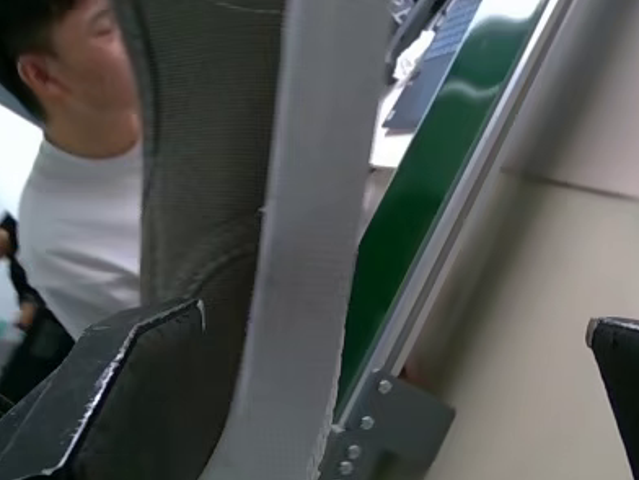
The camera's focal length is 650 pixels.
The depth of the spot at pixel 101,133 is 37 inches.
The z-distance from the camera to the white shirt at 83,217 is 36 inches.
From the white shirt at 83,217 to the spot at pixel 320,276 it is 34 inches.
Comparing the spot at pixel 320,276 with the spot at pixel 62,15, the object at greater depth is the spot at pixel 62,15.
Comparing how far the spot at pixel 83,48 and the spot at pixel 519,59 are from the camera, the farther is the spot at pixel 83,48.
